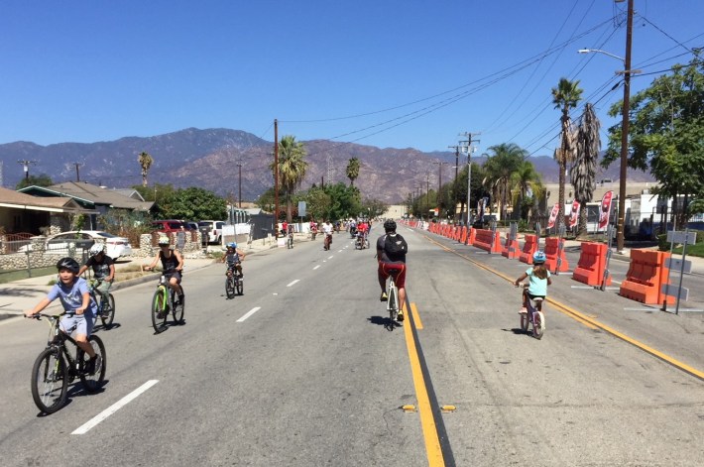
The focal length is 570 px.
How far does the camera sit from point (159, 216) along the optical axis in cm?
6431

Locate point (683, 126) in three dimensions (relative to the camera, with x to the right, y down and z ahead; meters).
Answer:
(21.61, -6.98, 37.38)

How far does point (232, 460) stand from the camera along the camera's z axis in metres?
4.55

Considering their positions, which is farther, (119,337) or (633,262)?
(633,262)

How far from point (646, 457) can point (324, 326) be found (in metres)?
6.52

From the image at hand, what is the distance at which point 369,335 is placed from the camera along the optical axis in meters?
9.47

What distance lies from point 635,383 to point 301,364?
4076 millimetres

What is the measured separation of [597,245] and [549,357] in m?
9.86

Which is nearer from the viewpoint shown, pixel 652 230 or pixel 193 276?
pixel 193 276

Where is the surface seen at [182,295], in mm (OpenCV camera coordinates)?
(-3260, 1205, 11062)

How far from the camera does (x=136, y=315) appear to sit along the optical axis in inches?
490

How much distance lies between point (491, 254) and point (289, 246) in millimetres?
16182

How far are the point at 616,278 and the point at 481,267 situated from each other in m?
4.98

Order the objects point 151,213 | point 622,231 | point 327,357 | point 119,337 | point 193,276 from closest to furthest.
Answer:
point 327,357, point 119,337, point 193,276, point 622,231, point 151,213

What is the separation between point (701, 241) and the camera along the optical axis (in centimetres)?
3262

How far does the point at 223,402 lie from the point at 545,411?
129 inches

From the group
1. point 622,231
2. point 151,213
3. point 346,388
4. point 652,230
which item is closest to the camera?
point 346,388

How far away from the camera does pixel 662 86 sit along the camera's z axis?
4062cm

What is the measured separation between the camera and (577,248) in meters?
37.8

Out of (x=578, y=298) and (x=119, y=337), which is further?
(x=578, y=298)

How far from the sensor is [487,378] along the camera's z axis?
22.5 ft

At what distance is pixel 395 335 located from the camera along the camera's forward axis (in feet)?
30.8

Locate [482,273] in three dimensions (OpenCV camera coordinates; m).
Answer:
(4.61, 1.40, 20.27)
